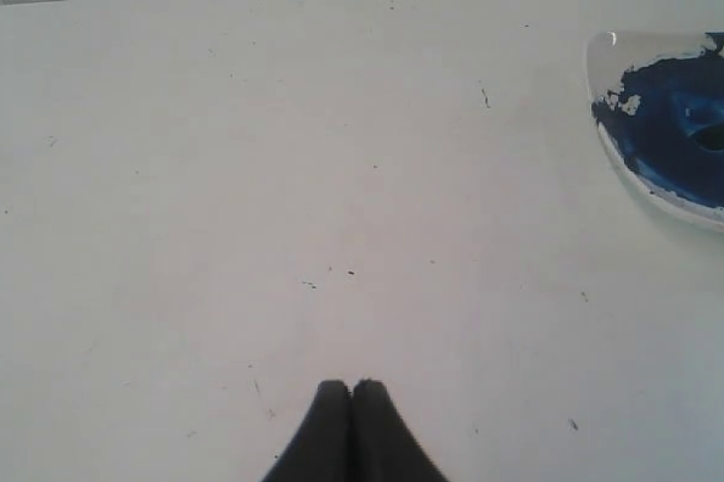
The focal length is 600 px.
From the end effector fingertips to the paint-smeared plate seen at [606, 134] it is 31.1 cm.
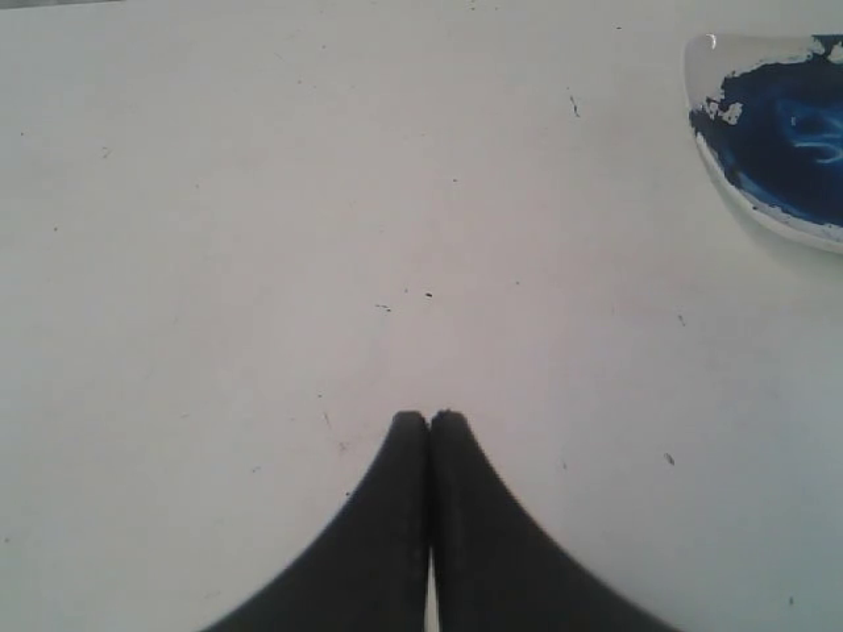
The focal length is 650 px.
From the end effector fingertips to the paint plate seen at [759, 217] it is 27.5 cm.
